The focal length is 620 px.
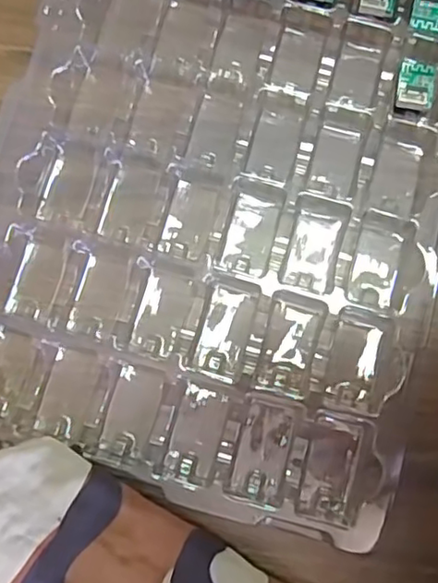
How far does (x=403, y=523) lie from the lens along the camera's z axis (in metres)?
0.27

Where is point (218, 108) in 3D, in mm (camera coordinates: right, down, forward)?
(0, -91, 300)

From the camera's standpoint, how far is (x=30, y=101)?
0.30 metres

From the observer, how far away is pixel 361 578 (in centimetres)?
26.3

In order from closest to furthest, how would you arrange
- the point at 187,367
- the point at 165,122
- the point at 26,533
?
the point at 26,533, the point at 187,367, the point at 165,122

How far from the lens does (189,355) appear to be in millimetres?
263

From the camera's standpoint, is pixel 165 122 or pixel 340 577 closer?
pixel 340 577

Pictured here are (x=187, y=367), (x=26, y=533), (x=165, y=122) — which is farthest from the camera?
(x=165, y=122)

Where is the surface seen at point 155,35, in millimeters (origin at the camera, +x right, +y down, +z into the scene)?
(-30, -124, 294)

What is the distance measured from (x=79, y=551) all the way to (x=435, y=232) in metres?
0.20

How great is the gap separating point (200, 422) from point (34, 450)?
0.240 feet

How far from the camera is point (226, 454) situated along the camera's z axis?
0.845 ft

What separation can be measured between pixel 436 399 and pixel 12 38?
269 millimetres

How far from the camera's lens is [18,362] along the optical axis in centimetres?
28.8

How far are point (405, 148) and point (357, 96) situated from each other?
0.04 meters

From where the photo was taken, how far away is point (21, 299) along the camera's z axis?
0.29 meters

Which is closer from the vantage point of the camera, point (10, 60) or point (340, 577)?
point (340, 577)

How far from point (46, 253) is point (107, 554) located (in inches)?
5.43

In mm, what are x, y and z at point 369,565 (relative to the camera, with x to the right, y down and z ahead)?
(63, 115, 263)

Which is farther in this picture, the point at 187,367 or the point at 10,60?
the point at 10,60

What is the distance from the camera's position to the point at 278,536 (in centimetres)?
26.7

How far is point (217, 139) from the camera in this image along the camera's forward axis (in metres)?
0.30
